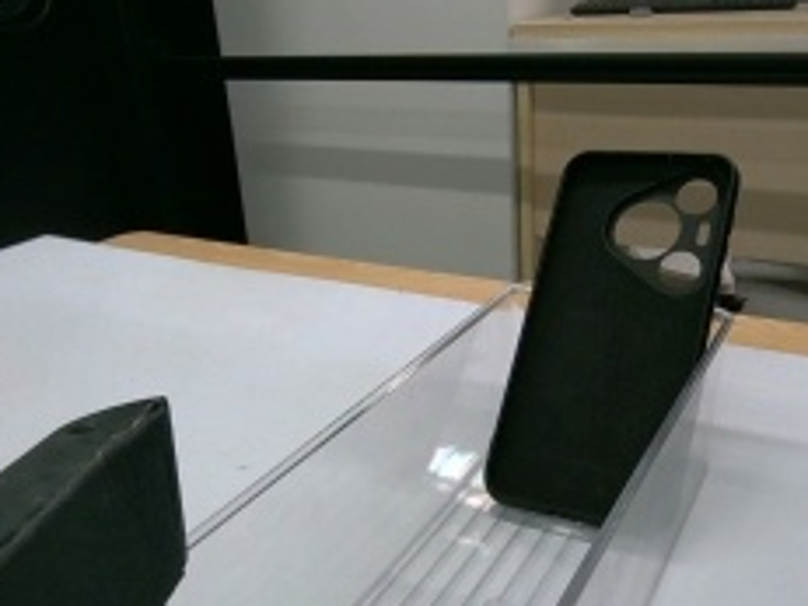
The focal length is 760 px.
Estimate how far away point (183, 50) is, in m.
1.558
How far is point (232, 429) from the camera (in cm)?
38.7
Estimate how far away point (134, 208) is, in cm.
166.2
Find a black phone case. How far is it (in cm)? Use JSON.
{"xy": [620, 306], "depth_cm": 32.3}
